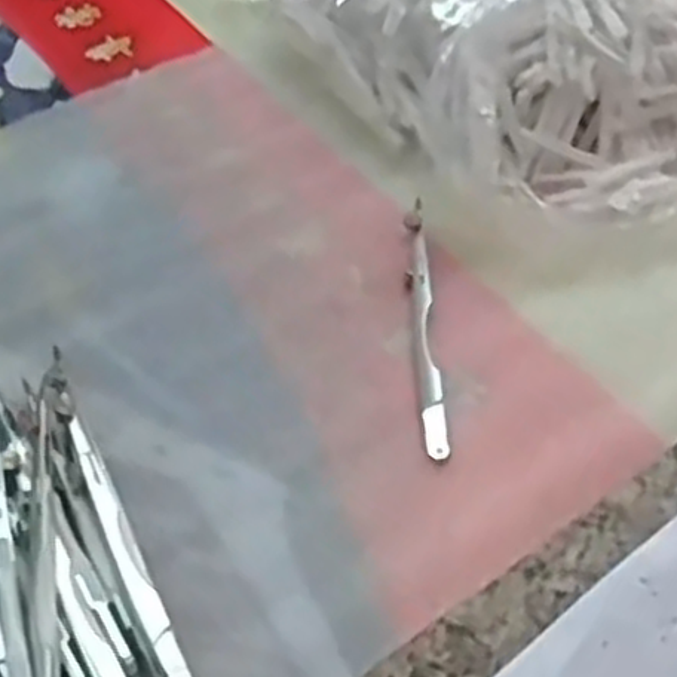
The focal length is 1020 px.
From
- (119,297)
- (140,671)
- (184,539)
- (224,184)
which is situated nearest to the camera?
(140,671)

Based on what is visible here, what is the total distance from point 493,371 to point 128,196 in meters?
0.149

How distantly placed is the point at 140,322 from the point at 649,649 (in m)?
0.192

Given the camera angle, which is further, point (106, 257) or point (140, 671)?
point (106, 257)

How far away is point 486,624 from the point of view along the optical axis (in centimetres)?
25.6

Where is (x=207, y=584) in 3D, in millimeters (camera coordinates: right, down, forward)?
(-38, 71, 293)

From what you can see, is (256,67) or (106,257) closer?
(106,257)

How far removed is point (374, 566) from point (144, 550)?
2.69 inches

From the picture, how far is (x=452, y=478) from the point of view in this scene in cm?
31.2

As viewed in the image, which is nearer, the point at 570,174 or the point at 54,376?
the point at 54,376

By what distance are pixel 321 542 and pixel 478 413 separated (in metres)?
0.068

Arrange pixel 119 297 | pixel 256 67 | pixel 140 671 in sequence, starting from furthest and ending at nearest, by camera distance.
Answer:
pixel 256 67, pixel 119 297, pixel 140 671

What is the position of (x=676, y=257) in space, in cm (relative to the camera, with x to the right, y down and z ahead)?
(11.9, -2.8, 36.2)

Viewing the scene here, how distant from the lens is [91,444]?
1.021ft

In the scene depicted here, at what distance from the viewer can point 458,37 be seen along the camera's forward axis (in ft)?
1.102

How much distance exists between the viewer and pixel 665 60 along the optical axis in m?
0.392

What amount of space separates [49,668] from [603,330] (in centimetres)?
20.6

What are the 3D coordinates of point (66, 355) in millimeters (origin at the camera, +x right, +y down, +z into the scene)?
(-90, 6, 335)

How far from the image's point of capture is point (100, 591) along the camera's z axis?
28.3 centimetres

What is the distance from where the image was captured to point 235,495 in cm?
31.0

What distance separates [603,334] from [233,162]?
155mm

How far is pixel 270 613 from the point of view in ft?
0.943

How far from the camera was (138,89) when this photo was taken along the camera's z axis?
1.381ft
